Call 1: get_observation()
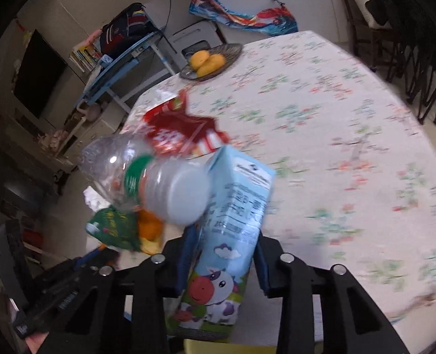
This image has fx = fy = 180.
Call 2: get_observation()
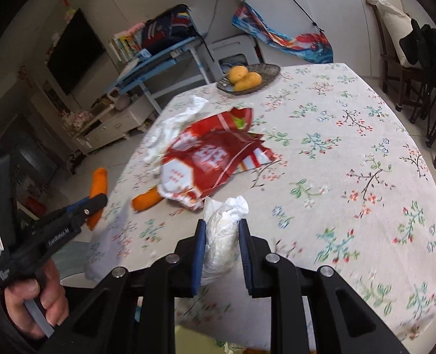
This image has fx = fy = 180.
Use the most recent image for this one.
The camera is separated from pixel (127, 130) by 1551 mm.
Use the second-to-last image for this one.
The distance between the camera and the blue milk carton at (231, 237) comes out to 90 mm.
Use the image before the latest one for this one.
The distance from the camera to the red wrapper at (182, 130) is 190 mm.
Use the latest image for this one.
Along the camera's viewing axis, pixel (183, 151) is 180 mm out.
